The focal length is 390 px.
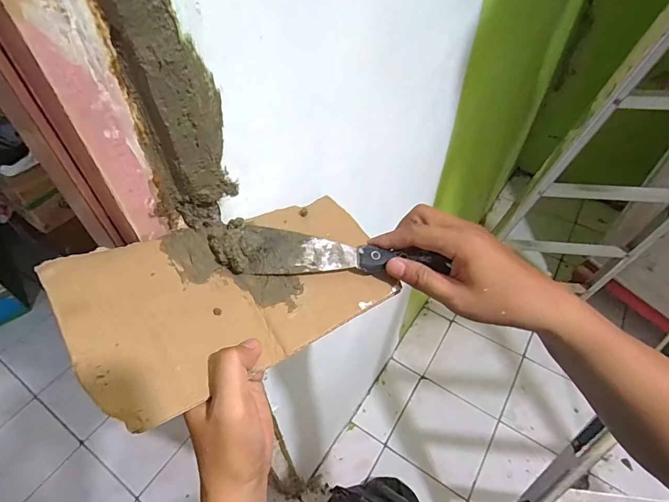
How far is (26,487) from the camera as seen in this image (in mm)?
1328

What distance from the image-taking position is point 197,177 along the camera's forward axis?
323mm

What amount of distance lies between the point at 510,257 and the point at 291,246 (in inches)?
7.19

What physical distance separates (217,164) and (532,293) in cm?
27.1

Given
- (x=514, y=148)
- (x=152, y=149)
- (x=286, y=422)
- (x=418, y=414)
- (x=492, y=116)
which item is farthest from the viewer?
(x=514, y=148)

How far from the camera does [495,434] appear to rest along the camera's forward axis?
1.402m

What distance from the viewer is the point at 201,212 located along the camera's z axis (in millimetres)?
353

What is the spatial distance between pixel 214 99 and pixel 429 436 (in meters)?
1.471

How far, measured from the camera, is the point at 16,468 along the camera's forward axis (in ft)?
4.414

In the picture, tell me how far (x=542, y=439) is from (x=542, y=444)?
0.017 m

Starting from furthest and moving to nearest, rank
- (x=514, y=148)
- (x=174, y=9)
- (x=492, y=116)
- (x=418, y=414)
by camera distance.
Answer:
(x=514, y=148), (x=492, y=116), (x=418, y=414), (x=174, y=9)

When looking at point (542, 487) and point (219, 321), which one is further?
point (542, 487)

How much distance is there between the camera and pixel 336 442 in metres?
1.408

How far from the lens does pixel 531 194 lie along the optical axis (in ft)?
3.831

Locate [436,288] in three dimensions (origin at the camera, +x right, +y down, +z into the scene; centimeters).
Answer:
(8.4, 3.2, 32.5)

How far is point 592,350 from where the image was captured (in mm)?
310

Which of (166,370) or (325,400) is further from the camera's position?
(325,400)

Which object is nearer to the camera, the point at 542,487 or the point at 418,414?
the point at 542,487

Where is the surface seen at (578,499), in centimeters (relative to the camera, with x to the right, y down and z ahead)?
(53.6, 54.8, 86.6)

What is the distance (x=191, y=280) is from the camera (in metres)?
0.308

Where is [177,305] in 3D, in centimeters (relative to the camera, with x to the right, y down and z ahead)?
(-11.8, 4.2, 29.1)

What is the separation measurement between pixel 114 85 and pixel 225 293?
0.163 metres

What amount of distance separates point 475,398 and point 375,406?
393 millimetres
